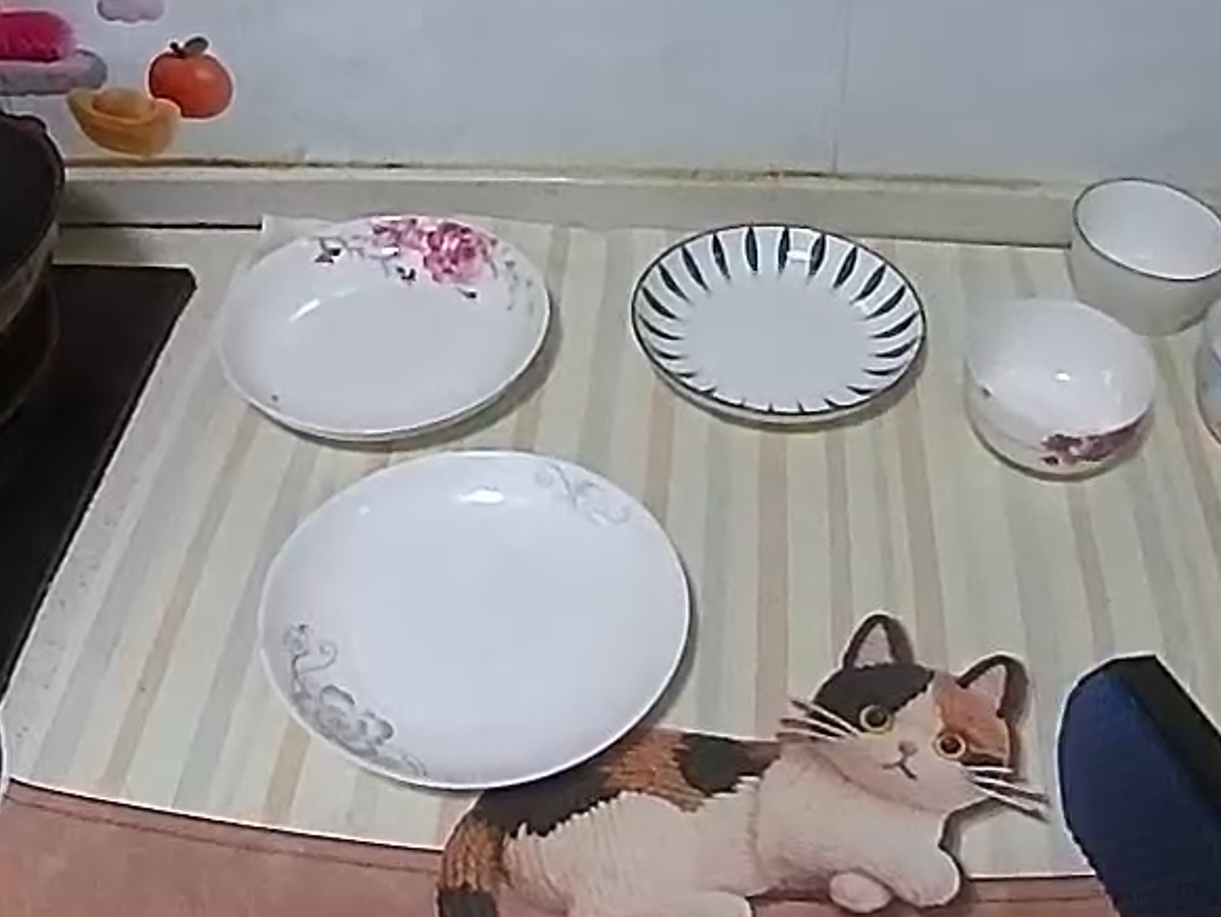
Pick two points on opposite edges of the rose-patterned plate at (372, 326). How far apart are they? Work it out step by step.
Real span ≈ 20.9 cm
Edges: (219, 330), (546, 330)
Apparent span = 546 - 219 = 327 px
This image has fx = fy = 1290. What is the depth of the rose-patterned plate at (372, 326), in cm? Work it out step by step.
Distance = focal length × real span / apparent span = 1290 × 20.9 / 327 = 82.4 cm
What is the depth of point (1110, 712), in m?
0.103
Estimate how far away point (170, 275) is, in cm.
87.0
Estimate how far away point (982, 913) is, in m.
0.491
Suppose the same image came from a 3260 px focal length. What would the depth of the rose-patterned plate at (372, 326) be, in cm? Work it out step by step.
Distance = focal length × real span / apparent span = 3260 × 20.9 / 327 = 208.4 cm
